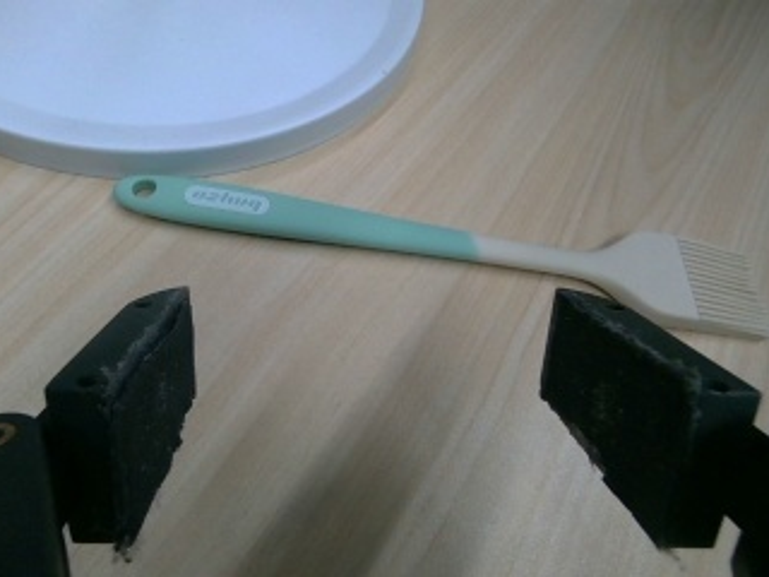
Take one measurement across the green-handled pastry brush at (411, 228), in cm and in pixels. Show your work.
True size ~ 20.2 cm
Edges: (143, 175), (765, 300)
Size in the image = sqrt((765 - 143)**2 + (300 - 175)**2) = 634 px
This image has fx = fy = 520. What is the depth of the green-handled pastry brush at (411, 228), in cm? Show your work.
Distance from the camera = focal length * true size / size in the image = 520 * 20.2 / 634 = 16.6 cm
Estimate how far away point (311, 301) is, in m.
0.149
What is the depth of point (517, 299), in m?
0.158
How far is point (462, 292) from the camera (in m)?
0.157
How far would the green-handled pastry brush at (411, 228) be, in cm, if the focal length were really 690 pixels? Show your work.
Distance from the camera = focal length * true size / size in the image = 690 * 20.2 / 634 = 22.0 cm
